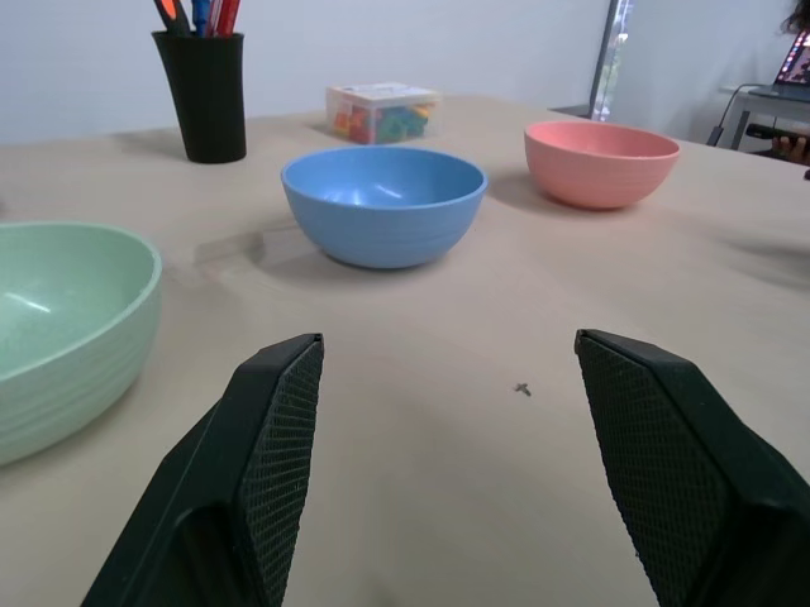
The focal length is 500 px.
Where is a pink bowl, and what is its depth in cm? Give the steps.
Position in the image: (591, 165)
Edges: (528, 165), (673, 165)
Size in pixels = 673 − 528 = 145 px
Physical size ≈ 11.3 cm
Depth = focal length × physical size / size in pixels = 500 × 11.3 / 145 = 39.0 cm
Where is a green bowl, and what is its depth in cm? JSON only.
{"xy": [80, 283], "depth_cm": 23.7}
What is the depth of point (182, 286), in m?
0.302
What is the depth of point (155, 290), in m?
0.194
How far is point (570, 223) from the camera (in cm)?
40.4
